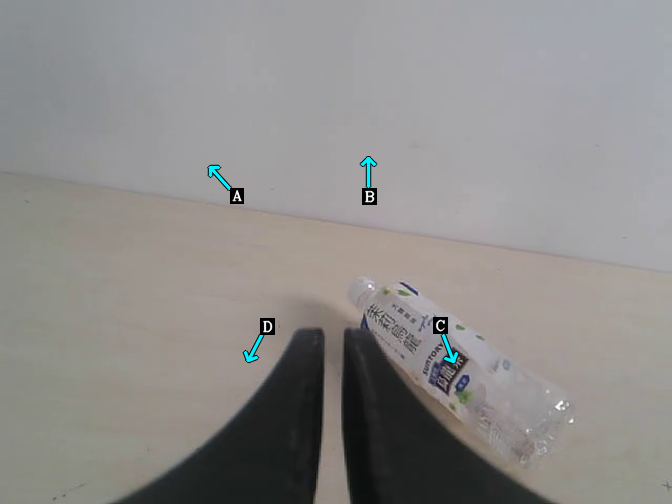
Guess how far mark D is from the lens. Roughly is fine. 431 mm
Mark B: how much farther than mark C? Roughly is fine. 273 mm
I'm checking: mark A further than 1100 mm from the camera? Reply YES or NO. NO
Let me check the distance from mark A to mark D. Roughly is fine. 317 mm
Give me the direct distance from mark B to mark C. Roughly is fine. 337 mm
